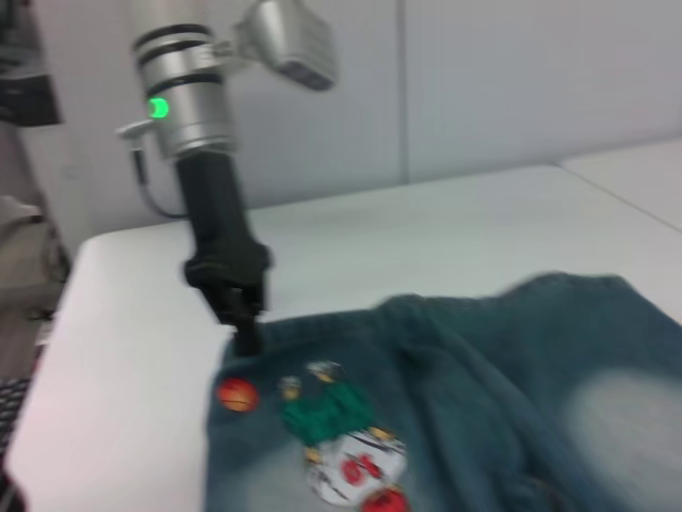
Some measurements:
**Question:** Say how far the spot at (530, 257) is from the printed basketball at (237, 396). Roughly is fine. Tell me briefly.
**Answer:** Roughly 300mm.

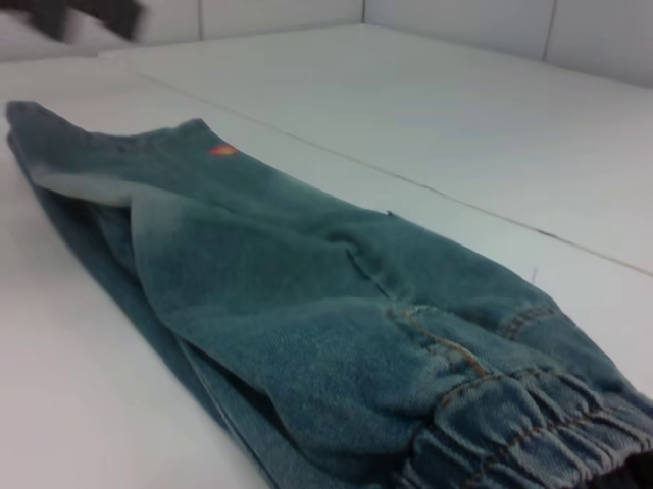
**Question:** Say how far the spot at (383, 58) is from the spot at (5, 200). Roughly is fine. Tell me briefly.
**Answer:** Roughly 690mm.

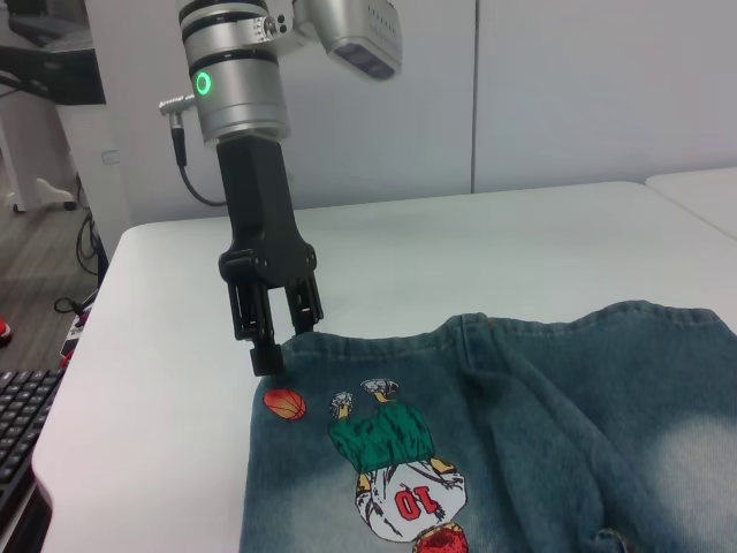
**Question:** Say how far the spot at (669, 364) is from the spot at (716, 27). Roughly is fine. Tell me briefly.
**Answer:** Roughly 471mm.

